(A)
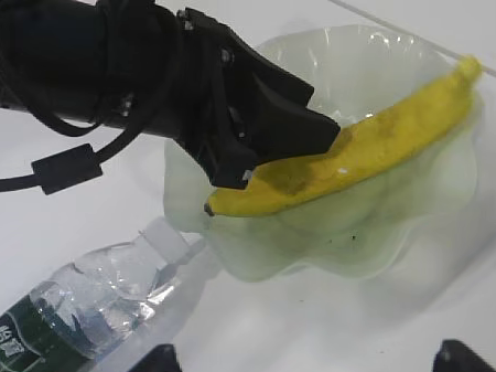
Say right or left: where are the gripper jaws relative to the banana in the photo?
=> left
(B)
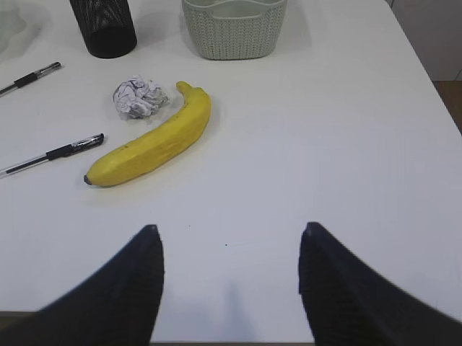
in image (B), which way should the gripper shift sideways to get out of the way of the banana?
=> right
